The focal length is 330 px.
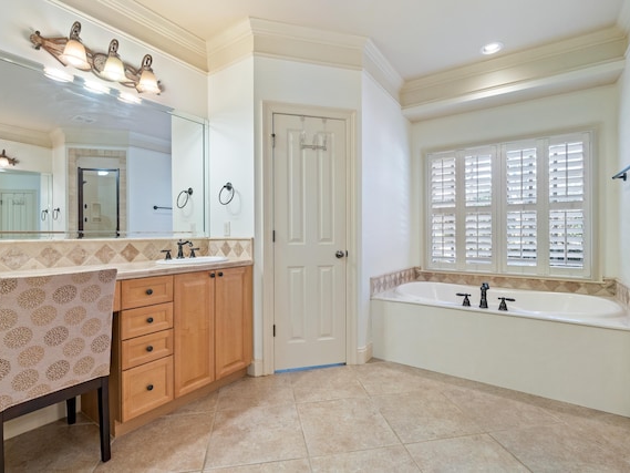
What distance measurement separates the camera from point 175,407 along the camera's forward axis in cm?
207

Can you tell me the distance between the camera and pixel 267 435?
5.81 ft

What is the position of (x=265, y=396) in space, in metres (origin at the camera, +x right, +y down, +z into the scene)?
(-0.34, 1.08, 2.21)

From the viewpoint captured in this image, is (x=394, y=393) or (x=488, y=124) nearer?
(x=394, y=393)

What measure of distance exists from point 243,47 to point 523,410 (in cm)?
319

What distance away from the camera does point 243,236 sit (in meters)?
2.57

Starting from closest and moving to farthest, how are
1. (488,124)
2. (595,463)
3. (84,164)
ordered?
1. (595,463)
2. (84,164)
3. (488,124)

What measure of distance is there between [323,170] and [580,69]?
2.24 metres

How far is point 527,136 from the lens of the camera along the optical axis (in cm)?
313

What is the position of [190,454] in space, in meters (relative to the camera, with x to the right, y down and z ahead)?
(-0.61, 1.08, 1.63)

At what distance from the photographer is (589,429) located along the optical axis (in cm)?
179

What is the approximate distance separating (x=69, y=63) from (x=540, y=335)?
346cm

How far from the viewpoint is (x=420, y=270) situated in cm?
372

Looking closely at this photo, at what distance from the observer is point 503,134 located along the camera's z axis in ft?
10.6

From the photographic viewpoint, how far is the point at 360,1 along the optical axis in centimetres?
222

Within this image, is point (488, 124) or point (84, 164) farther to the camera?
point (488, 124)

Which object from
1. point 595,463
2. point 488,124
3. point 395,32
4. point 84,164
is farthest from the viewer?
point 488,124

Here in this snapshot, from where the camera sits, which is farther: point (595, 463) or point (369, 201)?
point (369, 201)

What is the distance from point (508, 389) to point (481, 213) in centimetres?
177

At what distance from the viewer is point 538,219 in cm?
308

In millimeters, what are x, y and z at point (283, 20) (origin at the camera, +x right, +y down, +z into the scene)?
(-229, -1610, 2433)

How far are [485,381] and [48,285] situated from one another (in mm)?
2689

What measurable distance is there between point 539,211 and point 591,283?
77 cm
